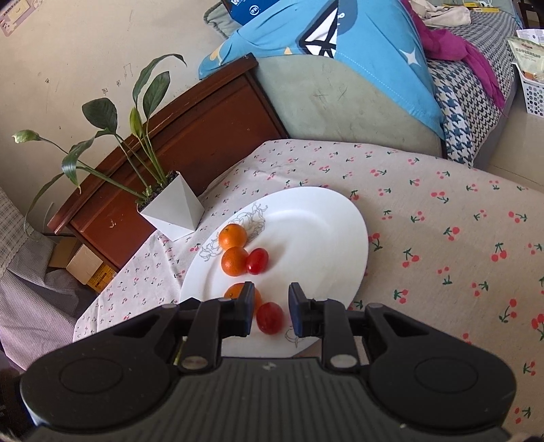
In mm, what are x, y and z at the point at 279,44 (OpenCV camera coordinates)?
(18, -283, 314)

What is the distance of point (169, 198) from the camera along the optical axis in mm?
354

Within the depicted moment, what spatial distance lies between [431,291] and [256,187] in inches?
11.36

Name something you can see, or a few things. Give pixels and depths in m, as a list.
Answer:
- cherry tomato [269,317]: 0.181 m

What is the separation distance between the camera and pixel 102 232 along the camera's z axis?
395mm

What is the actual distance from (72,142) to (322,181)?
0.784 m

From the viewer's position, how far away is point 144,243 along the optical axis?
444 millimetres

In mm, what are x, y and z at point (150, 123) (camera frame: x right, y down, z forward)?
(-194, -173, 358)

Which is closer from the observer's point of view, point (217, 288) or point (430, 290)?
point (430, 290)

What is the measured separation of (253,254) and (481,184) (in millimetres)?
228

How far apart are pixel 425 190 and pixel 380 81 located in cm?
14.5

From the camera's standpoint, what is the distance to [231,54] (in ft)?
1.442

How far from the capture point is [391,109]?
0.866 feet

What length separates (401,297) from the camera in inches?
6.15

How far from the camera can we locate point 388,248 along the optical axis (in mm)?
187

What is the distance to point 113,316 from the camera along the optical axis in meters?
0.337

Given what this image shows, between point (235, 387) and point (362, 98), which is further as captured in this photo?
point (362, 98)

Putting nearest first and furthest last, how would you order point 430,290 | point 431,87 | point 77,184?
point 430,290, point 77,184, point 431,87
